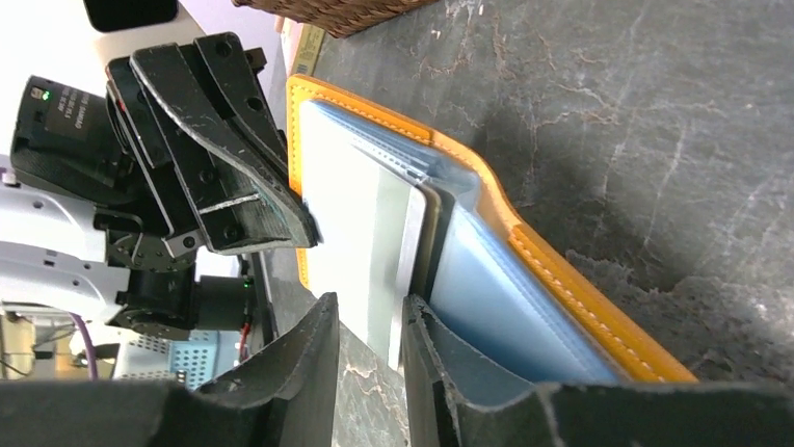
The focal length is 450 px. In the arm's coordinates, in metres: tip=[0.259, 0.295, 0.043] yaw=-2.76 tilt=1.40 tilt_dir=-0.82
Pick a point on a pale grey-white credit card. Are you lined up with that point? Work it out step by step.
Pale grey-white credit card: at (356, 233)
Going straight down, the gripper lands at: (373, 300)
Offset right in the image ≈ 0.005 m, after correcting for the viewing angle (in raw pixels, the point is left of the landing spot)
Offset up in the image ≈ 0.021 m
Image right, in the arm's axes = (cos(yaw), sin(yaw)) = (cos(-2.76), sin(-2.76)) = (-0.928, -0.372)
Image up, in the arm's axes = (-sin(yaw), cos(yaw)) = (0.372, -0.928)
Move = offset right × image right + offset up × image up = 0.005 × (-0.928, -0.372) + 0.021 × (0.372, -0.928) = (0.003, -0.021) m
New position = tip + move = (0.259, 0.295) + (0.003, -0.021) = (0.262, 0.274) m
Distance to move = √(0.003² + (-0.021)²) = 0.021 m
Lined up (within 0.02 m)? 0.021 ≥ 0.02, so no
